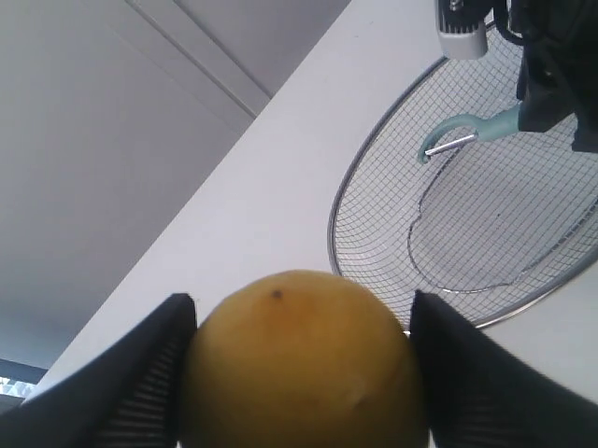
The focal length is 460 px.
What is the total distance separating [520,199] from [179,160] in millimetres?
823

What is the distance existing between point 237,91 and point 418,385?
101.0 cm

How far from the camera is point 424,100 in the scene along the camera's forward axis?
0.43 metres

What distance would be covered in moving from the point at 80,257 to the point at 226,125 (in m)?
0.44

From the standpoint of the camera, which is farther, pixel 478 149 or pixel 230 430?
pixel 478 149

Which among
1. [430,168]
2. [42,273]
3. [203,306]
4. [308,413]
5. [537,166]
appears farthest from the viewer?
[42,273]

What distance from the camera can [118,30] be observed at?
2.861 ft

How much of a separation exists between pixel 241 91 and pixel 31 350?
78.3cm

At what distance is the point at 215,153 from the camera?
109.8cm

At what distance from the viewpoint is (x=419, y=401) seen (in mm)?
97

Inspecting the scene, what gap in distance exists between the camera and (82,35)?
2.777 feet

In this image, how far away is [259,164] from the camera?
61.2cm

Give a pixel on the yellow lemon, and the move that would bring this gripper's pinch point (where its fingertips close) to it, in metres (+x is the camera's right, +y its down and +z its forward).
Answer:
(304,365), offset (0.000, -0.002, -0.034)

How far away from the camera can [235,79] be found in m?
1.03

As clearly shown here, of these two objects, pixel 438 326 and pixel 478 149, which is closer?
pixel 438 326

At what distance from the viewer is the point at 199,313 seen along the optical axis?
0.54 meters

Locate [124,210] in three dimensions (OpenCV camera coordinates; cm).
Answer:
(-39.2, 1.6, 104.7)

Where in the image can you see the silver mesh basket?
(374, 178)

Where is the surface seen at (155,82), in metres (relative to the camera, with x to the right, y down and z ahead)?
(-0.292, -0.248, 0.950)
